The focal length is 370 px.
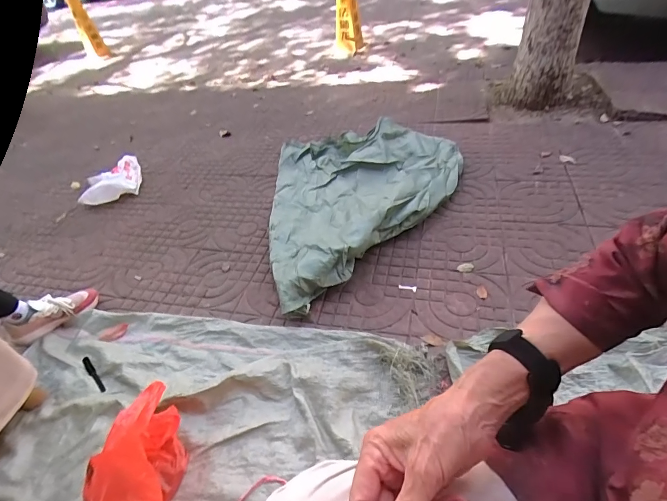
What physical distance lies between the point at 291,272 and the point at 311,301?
93mm

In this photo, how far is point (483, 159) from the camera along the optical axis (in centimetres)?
142.6

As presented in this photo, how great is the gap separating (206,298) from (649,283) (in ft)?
3.263

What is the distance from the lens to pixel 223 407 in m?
0.823

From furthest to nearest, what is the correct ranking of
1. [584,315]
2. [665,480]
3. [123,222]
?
1. [123,222]
2. [584,315]
3. [665,480]

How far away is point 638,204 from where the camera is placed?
1.166m

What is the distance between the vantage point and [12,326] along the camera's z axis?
3.233 feet

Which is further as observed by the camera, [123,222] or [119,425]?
[123,222]

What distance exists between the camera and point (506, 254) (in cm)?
107.2

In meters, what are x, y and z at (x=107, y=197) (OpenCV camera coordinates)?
(-0.898, -0.211, 1.489)

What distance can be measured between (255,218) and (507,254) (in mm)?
811

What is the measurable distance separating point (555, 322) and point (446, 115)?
1.588 metres

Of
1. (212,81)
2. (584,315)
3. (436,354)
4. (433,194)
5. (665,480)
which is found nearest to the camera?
(665,480)

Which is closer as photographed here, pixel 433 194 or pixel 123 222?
pixel 433 194

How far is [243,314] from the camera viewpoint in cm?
101.9

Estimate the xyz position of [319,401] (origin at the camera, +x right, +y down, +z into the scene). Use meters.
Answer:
(-0.029, 0.315, 0.783)

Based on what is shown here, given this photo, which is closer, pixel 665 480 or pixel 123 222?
pixel 665 480

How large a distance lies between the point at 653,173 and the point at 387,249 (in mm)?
973

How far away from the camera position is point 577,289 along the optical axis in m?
0.339

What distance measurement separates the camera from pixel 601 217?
44.68 inches

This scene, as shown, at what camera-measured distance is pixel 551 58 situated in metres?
1.627

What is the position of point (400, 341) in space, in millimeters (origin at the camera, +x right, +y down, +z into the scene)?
(161, 217, 899)

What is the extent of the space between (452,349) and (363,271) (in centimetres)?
34.8
